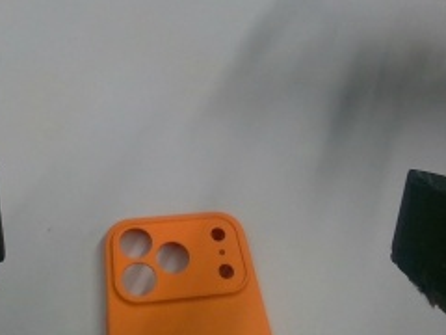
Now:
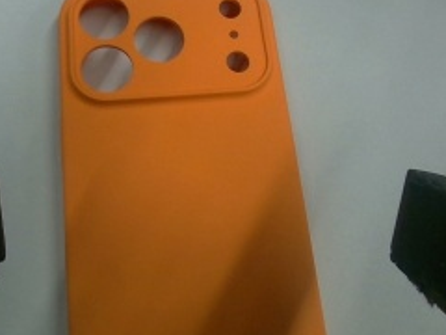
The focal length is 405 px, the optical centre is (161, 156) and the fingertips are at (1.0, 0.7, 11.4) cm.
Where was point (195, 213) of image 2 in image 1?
out of view
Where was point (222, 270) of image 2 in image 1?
out of view
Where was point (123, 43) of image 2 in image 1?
[149, 260]
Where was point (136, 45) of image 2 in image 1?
[158, 262]
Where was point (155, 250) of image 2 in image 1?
out of view
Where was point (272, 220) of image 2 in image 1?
out of view
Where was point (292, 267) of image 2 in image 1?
out of view
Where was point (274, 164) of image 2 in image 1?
out of view
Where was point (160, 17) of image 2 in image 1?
[173, 242]
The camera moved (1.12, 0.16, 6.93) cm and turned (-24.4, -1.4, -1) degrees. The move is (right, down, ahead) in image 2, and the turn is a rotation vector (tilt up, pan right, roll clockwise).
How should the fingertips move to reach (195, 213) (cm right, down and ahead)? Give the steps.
In image 1: out of view, so can't triangulate
Depth ≈ 12.2 cm
Right of the camera = (x − centre x) × depth / focal length = (195 − 161) × 12.2 / 405 = 1.0 cm
Down from the camera = (y − centre y) × depth / focal length = (213 − 156) × 12.2 / 405 = 1.7 cm
From the fingertips = (right, down, depth) − fingertips = (1.0, 1.7, 12.2) − (1.0, 0.7, 11.4) = (0.0, 1.0, 0.8) cm
Would the fingertips close on that exact spot? maybe
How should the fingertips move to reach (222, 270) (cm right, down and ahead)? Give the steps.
In image 1: out of view, so can't triangulate
Depth ≈ 11.9 cm
Right of the camera = (x − centre x) × depth / focal length = (222 − 161) × 11.9 / 405 = 1.8 cm
Down from the camera = (y − centre y) × depth / focal length = (270 − 156) × 11.9 / 405 = 3.3 cm
From the fingertips = (right, down, depth) − fingertips = (1.8, 3.3, 11.9) − (1.0, 0.7, 11.4) = (0.8, 2.6, 0.5) cm
Would the fingertips close on that exact spot? no
